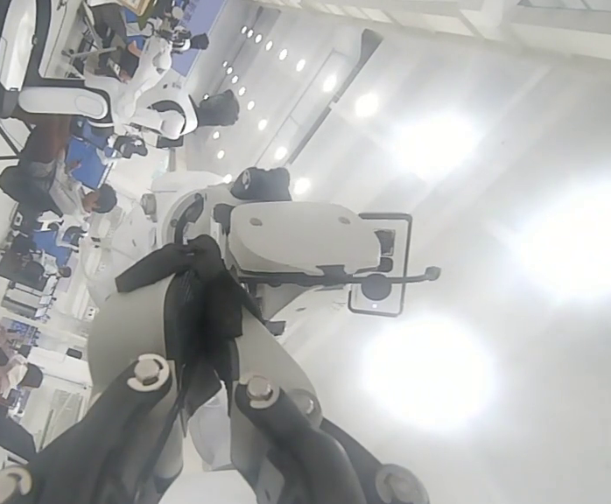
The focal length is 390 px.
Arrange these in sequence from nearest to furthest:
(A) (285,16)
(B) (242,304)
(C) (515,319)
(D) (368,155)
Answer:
(B) (242,304)
(C) (515,319)
(D) (368,155)
(A) (285,16)

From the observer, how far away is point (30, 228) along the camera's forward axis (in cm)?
336.3

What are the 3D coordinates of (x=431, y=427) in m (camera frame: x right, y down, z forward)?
(1.137, 1.698, 3.984)

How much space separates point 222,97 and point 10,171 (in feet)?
5.355

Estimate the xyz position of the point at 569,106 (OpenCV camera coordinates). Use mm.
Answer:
(2393, -1349, 4640)

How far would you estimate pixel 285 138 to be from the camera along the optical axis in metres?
6.997

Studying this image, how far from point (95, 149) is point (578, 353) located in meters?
4.254

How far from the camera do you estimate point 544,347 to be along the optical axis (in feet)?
12.376

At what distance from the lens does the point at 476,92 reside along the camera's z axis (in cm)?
526.3

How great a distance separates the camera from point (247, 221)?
15.7cm

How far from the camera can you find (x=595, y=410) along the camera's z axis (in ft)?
11.112

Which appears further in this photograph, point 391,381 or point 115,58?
point 391,381

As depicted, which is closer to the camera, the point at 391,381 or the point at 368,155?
the point at 391,381

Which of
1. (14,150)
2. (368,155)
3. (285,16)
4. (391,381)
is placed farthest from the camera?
(285,16)

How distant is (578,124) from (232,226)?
16.787 feet

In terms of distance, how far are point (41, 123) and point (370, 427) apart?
13.644ft

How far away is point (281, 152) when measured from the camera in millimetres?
6980

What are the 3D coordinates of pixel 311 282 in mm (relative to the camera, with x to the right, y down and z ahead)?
(0, 12, 146)

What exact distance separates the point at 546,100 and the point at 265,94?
426.3 cm

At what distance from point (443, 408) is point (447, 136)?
3.081 m

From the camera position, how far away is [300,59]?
7.289 meters

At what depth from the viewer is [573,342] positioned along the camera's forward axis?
3668 millimetres

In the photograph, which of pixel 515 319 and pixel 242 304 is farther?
pixel 515 319
